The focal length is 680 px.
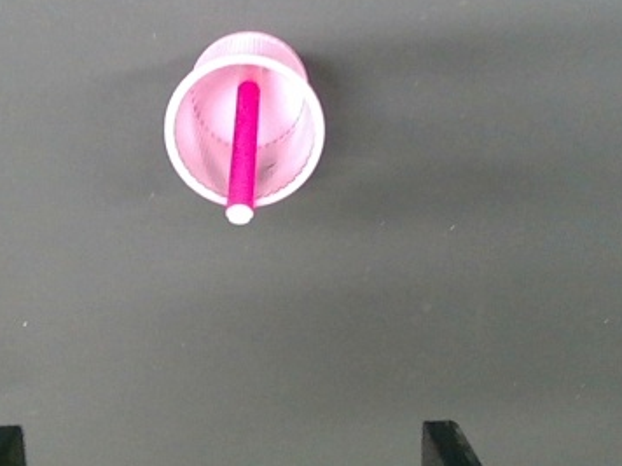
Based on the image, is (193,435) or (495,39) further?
(193,435)

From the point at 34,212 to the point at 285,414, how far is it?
0.269 m

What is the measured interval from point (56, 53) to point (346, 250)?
0.831 ft

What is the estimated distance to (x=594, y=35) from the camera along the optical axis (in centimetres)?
46.6

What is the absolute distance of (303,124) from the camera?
0.432m

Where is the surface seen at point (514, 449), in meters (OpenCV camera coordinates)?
(0.179, 0.191, 0.615)

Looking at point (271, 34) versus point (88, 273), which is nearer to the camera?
point (271, 34)

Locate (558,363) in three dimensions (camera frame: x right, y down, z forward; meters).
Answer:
(0.205, 0.109, 0.579)

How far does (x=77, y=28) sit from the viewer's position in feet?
1.445

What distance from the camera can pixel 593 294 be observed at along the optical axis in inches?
21.74

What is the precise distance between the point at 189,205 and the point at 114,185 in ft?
0.186

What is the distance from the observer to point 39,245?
0.505 meters

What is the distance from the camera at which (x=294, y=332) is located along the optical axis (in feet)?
1.810

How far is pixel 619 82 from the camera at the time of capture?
1.580ft

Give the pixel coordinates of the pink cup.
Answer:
[292, 130]

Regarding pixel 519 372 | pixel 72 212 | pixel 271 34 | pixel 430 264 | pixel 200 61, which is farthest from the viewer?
pixel 519 372

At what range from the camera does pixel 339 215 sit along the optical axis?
1.674 feet

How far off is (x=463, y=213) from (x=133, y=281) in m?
0.258

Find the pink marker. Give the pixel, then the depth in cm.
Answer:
(245, 150), 39.4 cm
